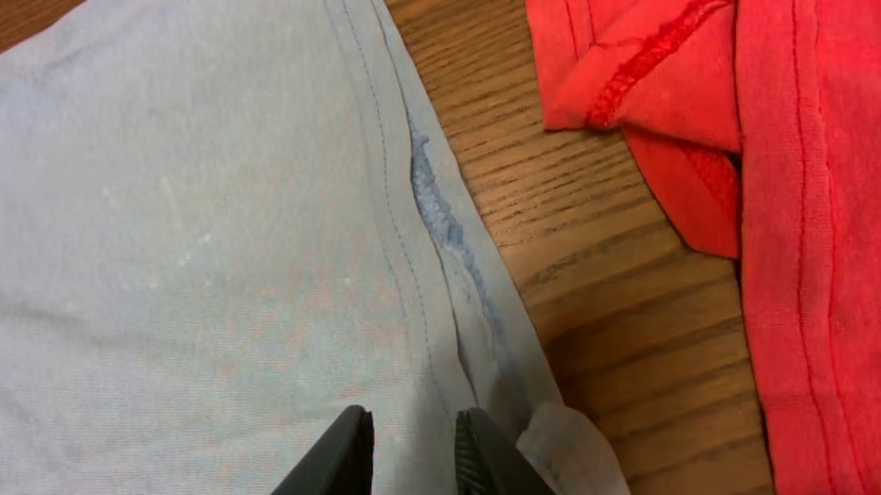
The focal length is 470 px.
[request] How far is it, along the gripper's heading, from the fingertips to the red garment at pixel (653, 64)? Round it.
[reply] around 0.06 metres
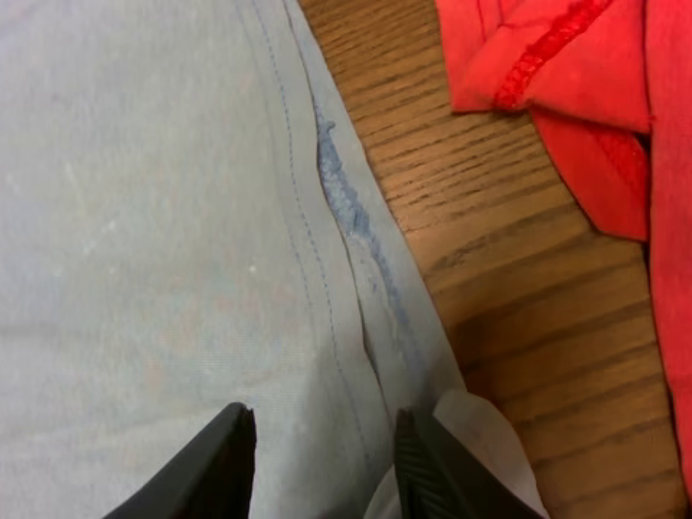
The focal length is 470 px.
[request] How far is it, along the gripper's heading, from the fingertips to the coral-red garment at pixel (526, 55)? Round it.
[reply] around 0.06 metres
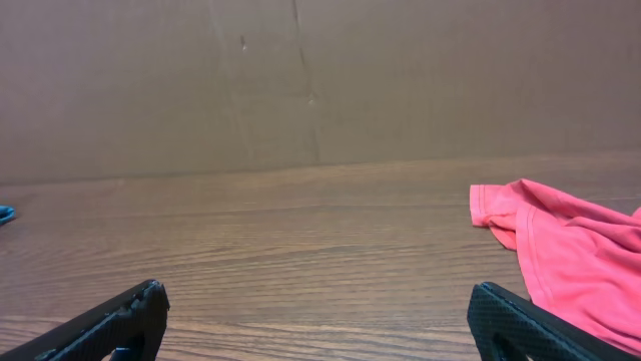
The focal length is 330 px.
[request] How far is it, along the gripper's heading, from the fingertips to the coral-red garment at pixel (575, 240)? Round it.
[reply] around 0.21 metres
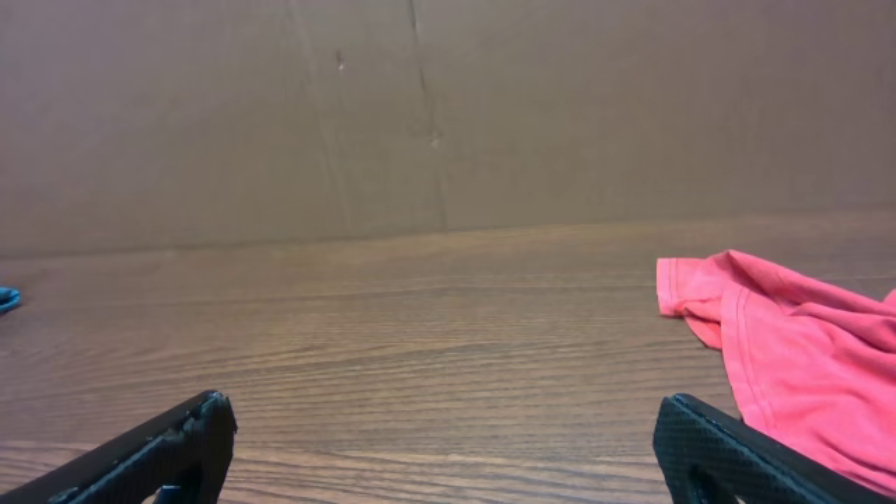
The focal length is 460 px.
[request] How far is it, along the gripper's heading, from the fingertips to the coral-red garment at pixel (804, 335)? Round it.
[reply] around 0.21 metres
